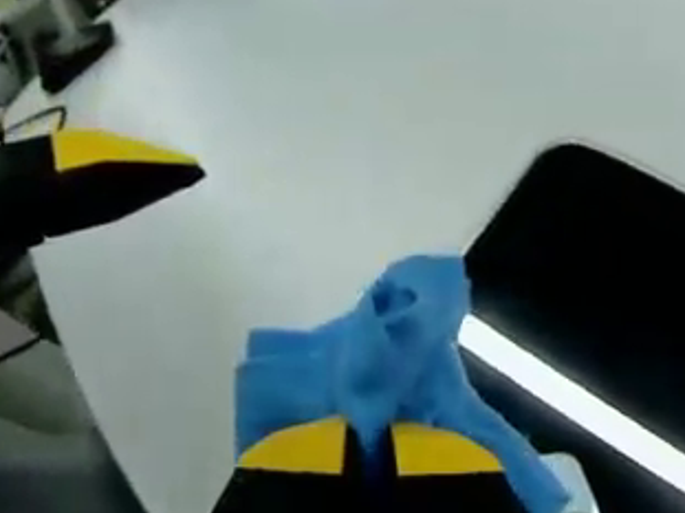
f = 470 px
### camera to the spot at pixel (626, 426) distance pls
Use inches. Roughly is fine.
Its depth is about 4 in.

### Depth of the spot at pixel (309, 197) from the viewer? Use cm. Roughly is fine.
Roughly 20 cm.

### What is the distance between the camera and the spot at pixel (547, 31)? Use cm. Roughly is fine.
20 cm, roughly.

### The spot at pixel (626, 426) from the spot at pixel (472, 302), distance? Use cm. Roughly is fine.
That's roughly 6 cm.

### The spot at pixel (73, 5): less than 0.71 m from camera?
no

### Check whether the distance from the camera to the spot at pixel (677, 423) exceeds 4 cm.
yes

